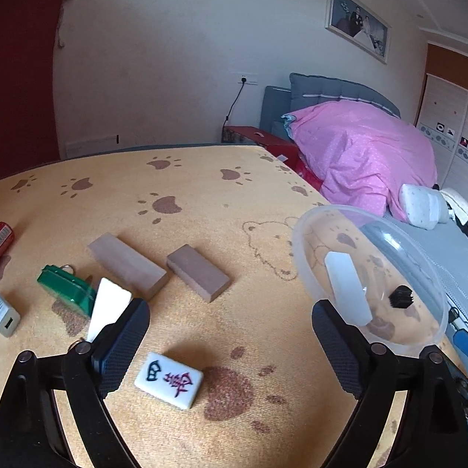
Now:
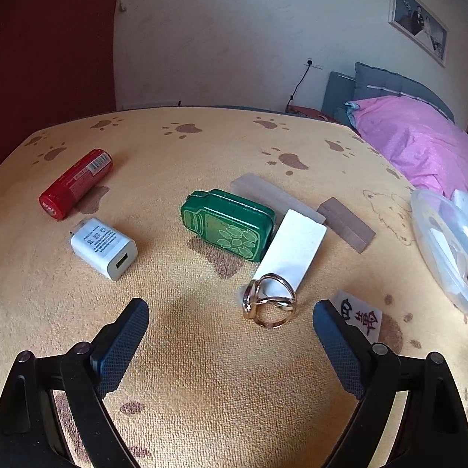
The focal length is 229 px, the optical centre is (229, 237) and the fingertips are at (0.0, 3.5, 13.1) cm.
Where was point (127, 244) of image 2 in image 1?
[8, 311]
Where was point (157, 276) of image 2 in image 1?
[31, 334]
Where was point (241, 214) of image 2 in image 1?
[63, 289]
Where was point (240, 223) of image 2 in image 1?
[65, 296]
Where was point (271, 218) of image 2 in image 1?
[85, 291]
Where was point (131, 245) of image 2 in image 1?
[12, 312]
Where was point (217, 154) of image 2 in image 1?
[96, 211]
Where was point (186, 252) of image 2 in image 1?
[49, 314]
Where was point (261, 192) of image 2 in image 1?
[110, 253]
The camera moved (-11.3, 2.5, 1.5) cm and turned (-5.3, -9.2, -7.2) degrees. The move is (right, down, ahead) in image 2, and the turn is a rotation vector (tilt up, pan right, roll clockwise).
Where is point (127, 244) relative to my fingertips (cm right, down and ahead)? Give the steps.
Match in image 1: (8, 311)
Lens distortion: too large to triangulate
Depth by eye ≈ 14.3 cm
Right of the camera ≈ -6.8 cm
Down from the camera ≈ 0.5 cm
Offset = (right, down, depth) - fingertips = (-6.8, 0.5, 14.3) - (0.0, 3.5, 13.1) = (-6.8, -3.0, 1.2) cm
Between the fingers? no
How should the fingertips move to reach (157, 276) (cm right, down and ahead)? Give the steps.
Match in image 1: (31, 334)
Lens distortion: too large to triangulate
Depth by eye ≈ 15.2 cm
Right of the camera ≈ -5.0 cm
Down from the camera ≈ 2.7 cm
Offset = (right, down, depth) - fingertips = (-5.0, 2.7, 15.2) - (0.0, 3.5, 13.1) = (-5.0, -0.8, 2.1) cm
Between the fingers? no
